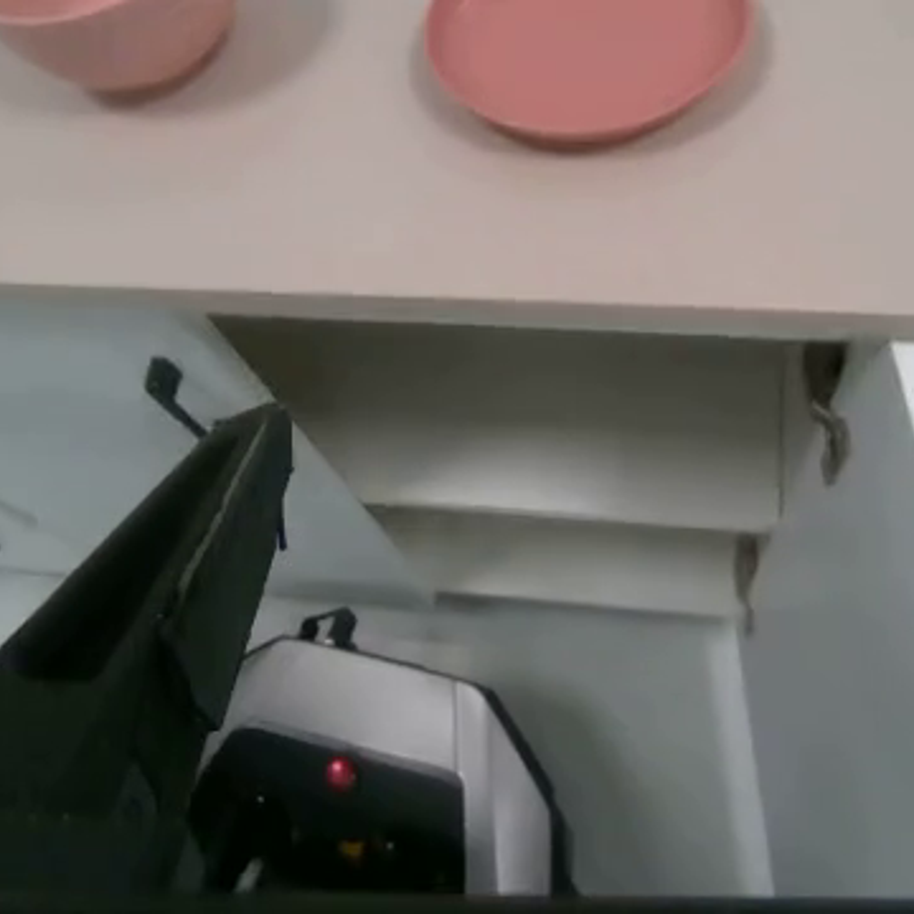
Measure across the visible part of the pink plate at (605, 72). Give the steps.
Actual size ≈ 14.5 cm
Endpoints: (435, 72), (727, 72)
Size in pixels = 727 - 435 = 292 px
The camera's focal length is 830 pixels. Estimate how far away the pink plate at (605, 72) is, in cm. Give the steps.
Distance = focal length × actual size / size in pixels = 830 × 14.5 / 292 = 41.2 cm
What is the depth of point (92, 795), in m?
0.068
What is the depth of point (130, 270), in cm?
39.5
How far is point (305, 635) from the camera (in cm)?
110.8
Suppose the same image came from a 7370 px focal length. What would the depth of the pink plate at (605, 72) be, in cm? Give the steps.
Distance = focal length × actual size / size in pixels = 7370 × 14.5 / 292 = 366.0 cm
